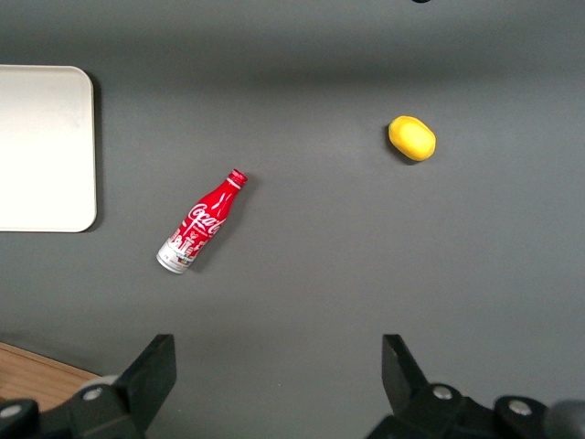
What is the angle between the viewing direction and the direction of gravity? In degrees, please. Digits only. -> 4
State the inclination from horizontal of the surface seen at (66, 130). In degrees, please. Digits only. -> 0
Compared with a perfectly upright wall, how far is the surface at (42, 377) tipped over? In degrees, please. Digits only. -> 0
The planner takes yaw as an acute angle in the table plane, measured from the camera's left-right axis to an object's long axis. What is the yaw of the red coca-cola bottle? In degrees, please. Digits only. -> 50
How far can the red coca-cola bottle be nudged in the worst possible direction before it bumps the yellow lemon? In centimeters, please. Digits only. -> 23.8
